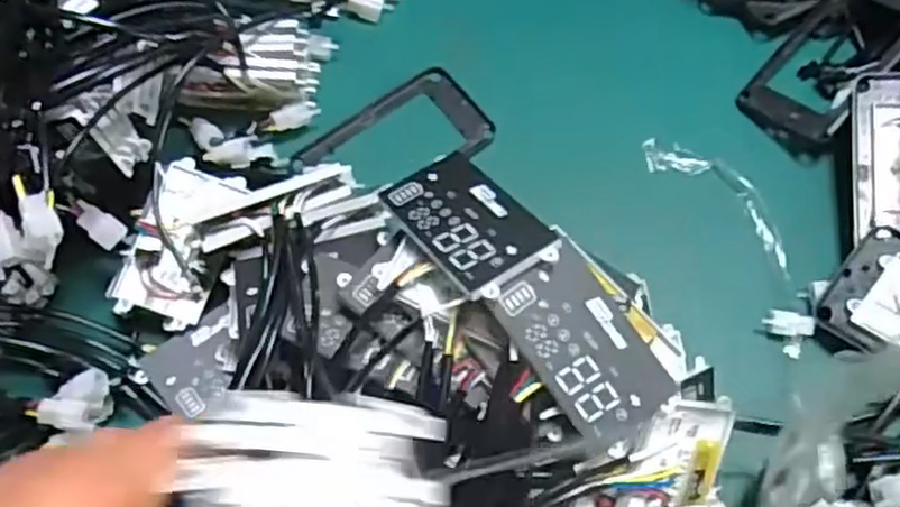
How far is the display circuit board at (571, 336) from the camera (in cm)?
44.9
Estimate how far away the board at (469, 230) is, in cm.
47.5
